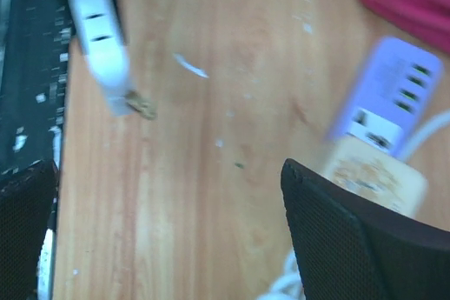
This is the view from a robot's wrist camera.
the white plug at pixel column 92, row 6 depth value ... 18.2 cm
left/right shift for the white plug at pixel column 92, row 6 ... 3.8 cm to the left
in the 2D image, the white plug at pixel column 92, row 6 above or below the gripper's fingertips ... above
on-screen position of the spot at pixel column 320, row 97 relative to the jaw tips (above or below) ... above
